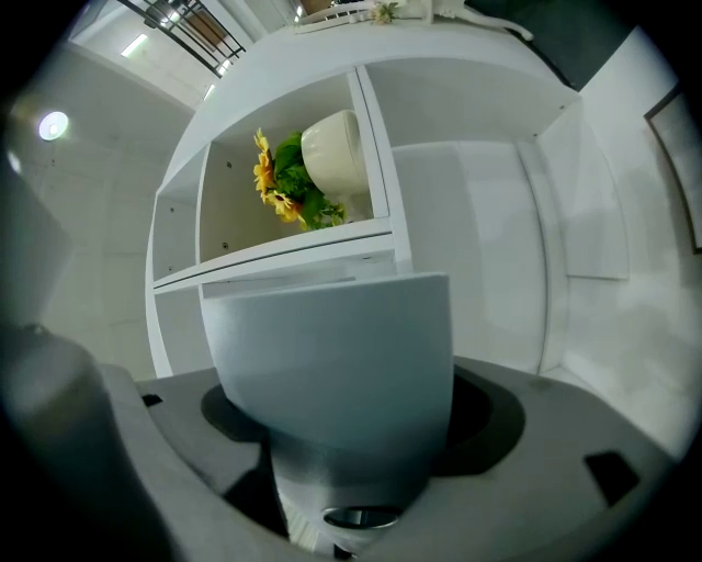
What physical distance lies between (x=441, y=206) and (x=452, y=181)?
8.1 cm

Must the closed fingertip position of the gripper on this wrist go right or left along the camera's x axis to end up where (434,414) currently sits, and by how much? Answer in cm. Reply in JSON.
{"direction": "right", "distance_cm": 3.9}

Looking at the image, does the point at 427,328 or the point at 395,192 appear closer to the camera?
the point at 427,328

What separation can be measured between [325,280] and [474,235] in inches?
15.57

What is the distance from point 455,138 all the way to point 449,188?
6.11 inches

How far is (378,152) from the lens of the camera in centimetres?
15.4

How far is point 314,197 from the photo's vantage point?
0.799 feet

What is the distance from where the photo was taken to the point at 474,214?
351mm

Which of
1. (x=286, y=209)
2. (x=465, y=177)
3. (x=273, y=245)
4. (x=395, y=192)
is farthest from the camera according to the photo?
(x=465, y=177)

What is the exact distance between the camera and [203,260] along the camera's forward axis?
0.232 meters

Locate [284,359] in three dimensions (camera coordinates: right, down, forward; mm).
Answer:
(-24, 29, 52)

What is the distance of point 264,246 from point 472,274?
0.436m

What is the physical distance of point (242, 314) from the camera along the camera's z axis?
2.08 inches

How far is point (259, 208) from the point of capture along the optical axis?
38.1cm

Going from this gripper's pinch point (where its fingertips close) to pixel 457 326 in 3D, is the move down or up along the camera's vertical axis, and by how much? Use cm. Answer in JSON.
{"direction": "down", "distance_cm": 7.3}

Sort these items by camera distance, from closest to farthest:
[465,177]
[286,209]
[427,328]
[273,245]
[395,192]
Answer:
[427,328] < [395,192] < [273,245] < [286,209] < [465,177]

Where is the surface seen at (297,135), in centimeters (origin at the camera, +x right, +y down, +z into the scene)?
(-8.5, -21.3, 20.0)

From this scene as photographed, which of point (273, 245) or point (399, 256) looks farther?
point (273, 245)

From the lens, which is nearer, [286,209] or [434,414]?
[434,414]

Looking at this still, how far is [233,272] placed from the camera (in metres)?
0.205

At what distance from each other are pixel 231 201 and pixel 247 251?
0.672 ft

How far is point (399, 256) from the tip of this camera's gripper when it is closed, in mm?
101

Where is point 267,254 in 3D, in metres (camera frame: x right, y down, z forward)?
(-0.106, -0.027, 0.189)

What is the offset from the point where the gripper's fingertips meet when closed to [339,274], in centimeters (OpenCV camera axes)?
(-2.8, -5.6, 30.4)

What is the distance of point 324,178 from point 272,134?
0.723ft

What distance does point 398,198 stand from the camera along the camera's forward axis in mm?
152

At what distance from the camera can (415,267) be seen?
39.1 cm
